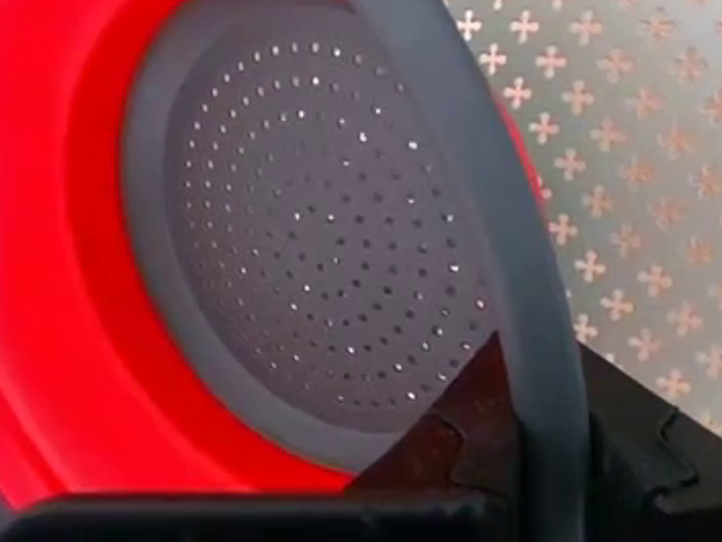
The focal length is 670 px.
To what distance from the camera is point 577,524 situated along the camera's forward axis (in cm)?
7.6

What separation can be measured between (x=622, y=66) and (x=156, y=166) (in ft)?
0.385

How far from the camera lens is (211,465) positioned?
17.0cm

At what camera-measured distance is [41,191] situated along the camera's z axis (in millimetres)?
180

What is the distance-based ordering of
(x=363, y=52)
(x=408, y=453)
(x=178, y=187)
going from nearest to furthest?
1. (x=408, y=453)
2. (x=363, y=52)
3. (x=178, y=187)

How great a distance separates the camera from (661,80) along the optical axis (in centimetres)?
13.8

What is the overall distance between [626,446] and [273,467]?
117mm

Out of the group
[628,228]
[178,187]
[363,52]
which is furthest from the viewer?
[178,187]

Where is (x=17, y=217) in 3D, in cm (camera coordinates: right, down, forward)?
(-8.5, -1.4, 18.0)

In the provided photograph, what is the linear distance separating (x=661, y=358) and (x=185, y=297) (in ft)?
0.401

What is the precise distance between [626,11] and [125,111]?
4.87 inches

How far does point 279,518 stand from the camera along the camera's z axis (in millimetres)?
36

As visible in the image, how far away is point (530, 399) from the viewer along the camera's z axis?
0.237 ft

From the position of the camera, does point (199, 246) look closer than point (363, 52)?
No

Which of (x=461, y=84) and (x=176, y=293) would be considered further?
(x=176, y=293)

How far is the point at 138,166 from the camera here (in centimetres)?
17.9

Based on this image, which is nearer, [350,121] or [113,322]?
[350,121]

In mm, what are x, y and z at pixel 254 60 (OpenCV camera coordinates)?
(-22, -45, 145)

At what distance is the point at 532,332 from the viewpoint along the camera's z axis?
2.78 inches

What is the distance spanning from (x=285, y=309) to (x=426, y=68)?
10.2 centimetres

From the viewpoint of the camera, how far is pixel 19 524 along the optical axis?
3.9cm

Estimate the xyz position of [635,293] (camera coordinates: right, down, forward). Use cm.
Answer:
(6.4, 0.5, 14.8)

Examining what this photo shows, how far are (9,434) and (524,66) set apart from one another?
0.518ft
